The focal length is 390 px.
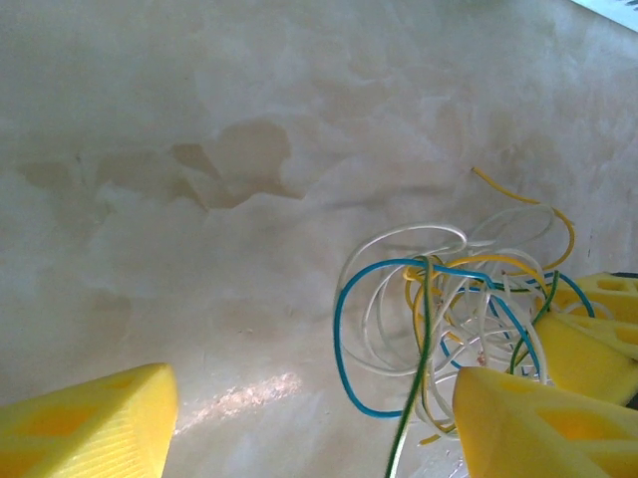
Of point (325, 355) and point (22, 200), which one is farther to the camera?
point (325, 355)

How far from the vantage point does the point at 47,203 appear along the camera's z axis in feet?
0.316

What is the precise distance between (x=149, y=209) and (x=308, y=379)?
8.2 centimetres

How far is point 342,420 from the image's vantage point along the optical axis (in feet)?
0.505

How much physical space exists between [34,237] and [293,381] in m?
0.092

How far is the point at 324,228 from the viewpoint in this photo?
0.144 m

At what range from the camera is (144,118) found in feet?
0.353

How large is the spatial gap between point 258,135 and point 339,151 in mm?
33

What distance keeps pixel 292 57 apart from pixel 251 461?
138mm

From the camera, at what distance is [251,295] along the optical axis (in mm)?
129

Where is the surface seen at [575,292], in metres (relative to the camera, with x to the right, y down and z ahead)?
(0.110, 0.021, 0.162)

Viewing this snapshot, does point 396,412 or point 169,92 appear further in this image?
point 396,412

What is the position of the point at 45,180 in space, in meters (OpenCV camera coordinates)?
(-0.066, -0.015, 0.096)

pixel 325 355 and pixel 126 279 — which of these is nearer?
pixel 126 279

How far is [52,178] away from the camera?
3.80 inches

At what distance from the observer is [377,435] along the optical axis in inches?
6.51

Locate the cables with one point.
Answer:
(449, 319)

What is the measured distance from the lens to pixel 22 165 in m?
0.093
